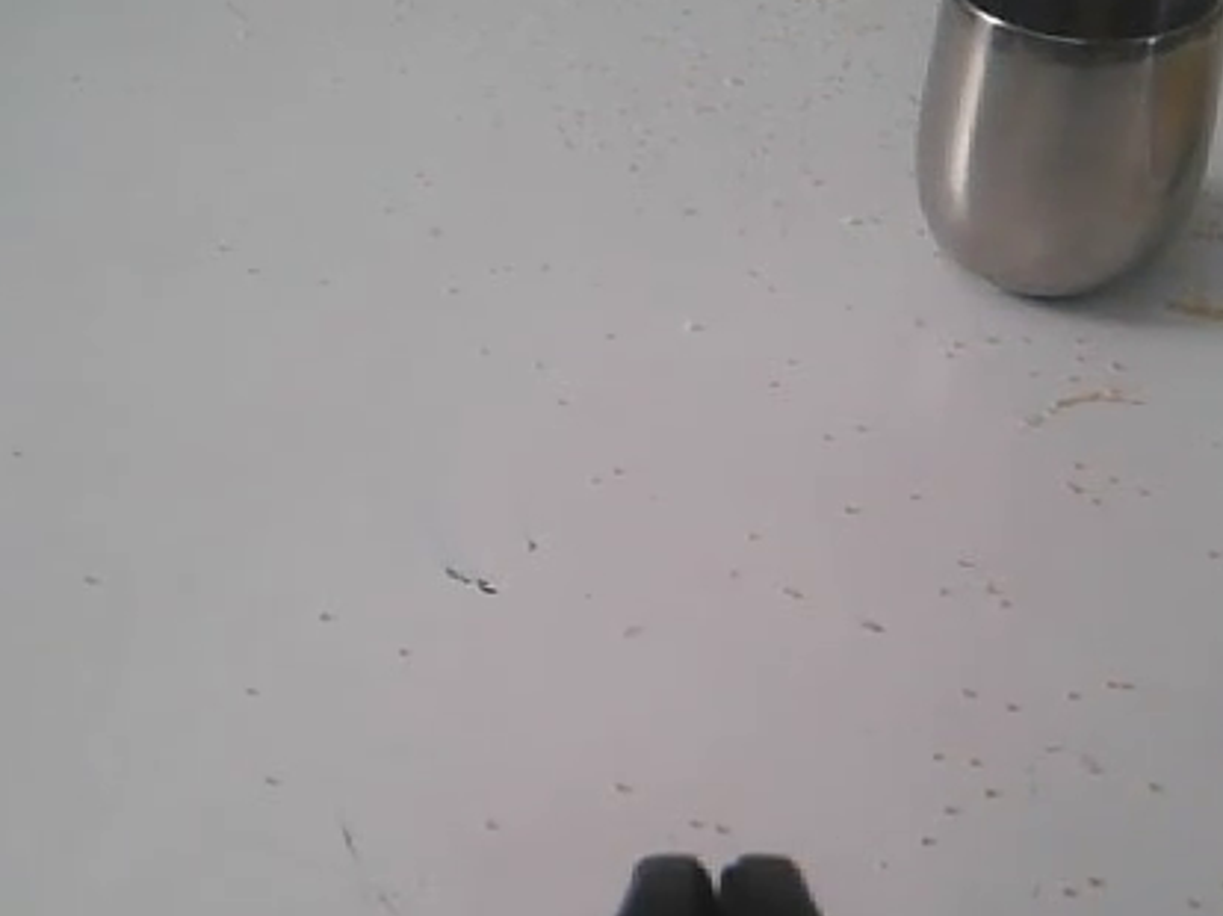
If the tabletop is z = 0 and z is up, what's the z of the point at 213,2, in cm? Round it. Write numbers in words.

zero centimetres

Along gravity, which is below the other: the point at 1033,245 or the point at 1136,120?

the point at 1033,245

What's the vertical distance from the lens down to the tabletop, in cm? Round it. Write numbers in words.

twenty-three centimetres

